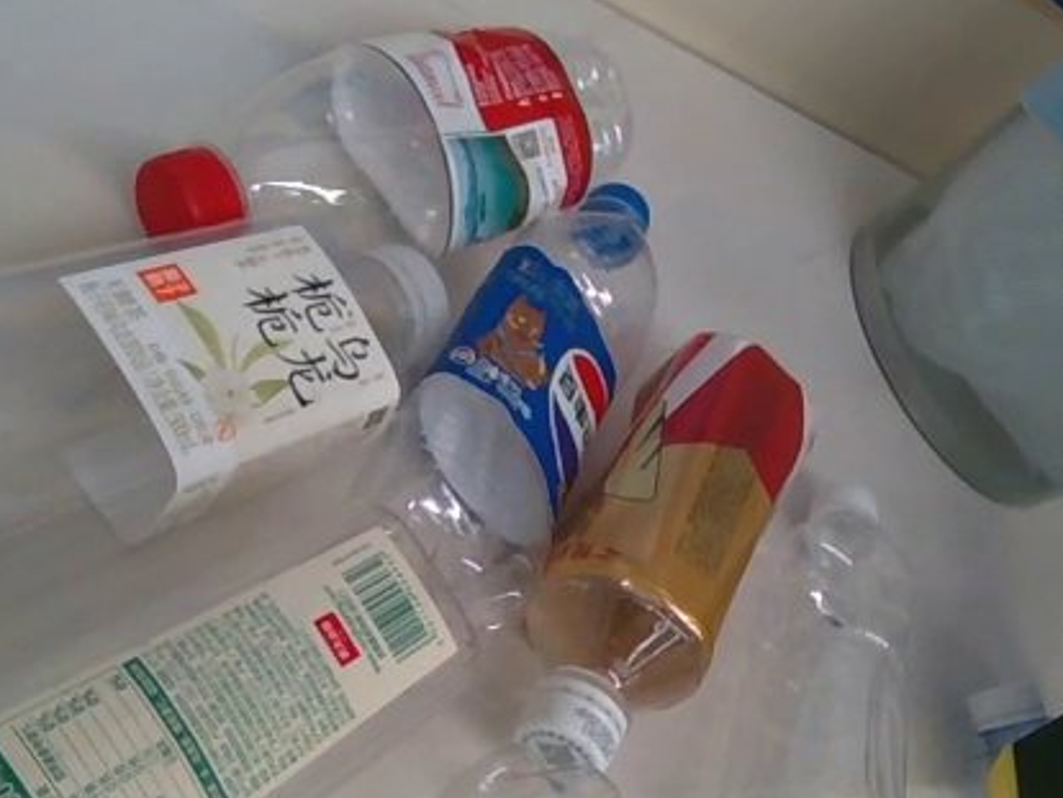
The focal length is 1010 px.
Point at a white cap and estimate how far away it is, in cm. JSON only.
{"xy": [412, 270], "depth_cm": 32.3}
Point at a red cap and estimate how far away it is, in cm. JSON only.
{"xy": [188, 188], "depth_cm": 29.2}
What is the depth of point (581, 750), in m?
0.293
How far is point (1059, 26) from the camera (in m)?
0.660
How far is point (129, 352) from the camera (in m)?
0.244
